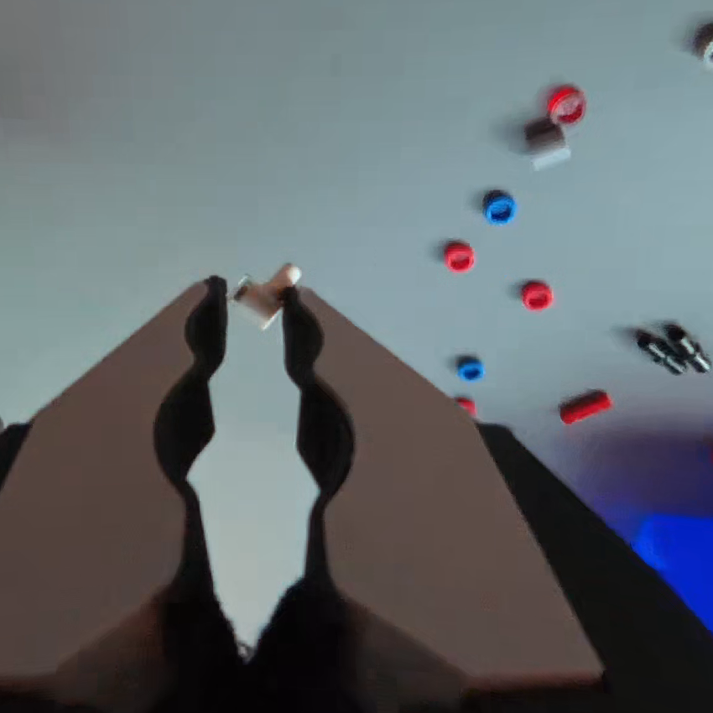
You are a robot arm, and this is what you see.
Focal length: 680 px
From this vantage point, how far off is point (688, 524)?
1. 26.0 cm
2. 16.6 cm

1

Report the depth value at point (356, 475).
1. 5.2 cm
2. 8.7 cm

2

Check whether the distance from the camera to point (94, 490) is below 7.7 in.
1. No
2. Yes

2

